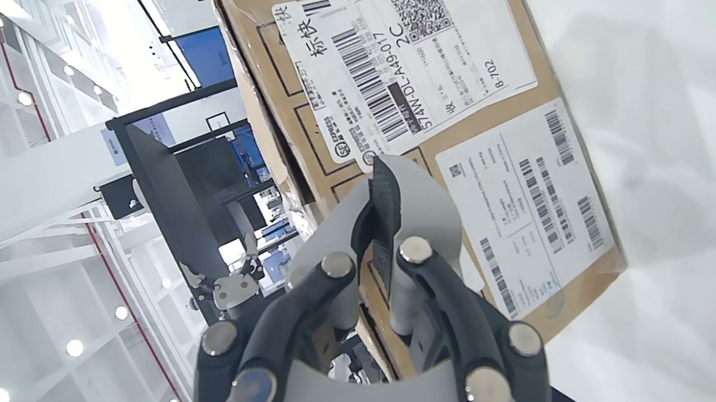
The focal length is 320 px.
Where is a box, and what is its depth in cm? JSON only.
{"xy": [405, 45], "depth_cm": 15.7}
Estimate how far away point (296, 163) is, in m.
0.15
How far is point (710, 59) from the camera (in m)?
0.12
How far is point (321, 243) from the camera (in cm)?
9.6
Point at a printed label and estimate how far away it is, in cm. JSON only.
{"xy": [521, 185], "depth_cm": 17.4}
